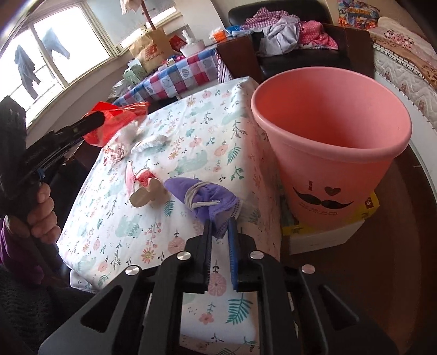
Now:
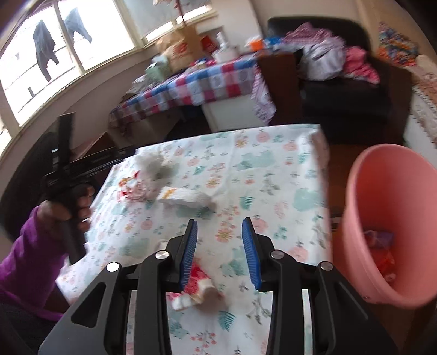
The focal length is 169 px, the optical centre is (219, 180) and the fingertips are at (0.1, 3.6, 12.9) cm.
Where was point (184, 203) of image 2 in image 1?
[148, 144]
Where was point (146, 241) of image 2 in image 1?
[123, 180]
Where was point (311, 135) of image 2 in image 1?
[241, 83]
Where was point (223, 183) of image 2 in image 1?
[176, 128]
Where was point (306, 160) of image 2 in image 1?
[234, 98]
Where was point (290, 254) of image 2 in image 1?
[217, 150]
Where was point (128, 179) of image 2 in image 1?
[111, 144]
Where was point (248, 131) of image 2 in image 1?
[196, 94]
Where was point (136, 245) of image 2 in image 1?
[115, 187]
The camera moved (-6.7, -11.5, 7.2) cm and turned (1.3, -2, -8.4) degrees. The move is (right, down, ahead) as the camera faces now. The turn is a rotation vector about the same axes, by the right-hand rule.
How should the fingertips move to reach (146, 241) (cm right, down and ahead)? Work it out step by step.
Same point in image 1: (123, 180)
Lens distortion: too large to triangulate
Estimated depth ≈ 23.2 cm
Right of the camera ≈ -11.3 cm
Down from the camera ≈ 9.6 cm
From the fingertips = (right, down, depth) - fingertips = (-11.3, 9.6, 23.2) - (0.1, 3.6, 12.9) = (-11.4, 6.0, 10.3) cm
Is that point where the fingertips would close? no
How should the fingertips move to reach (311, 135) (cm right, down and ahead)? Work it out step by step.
Same point in image 1: (241, 83)
Lens distortion: too large to triangulate
Estimated depth ≈ 24.6 cm
Right of the camera ≈ 15.6 cm
Down from the camera ≈ -7.6 cm
From the fingertips = (right, down, depth) - fingertips = (15.6, -7.6, 24.6) - (0.1, 3.6, 12.9) = (15.5, -11.2, 11.7) cm
Is that point where the fingertips would close? no
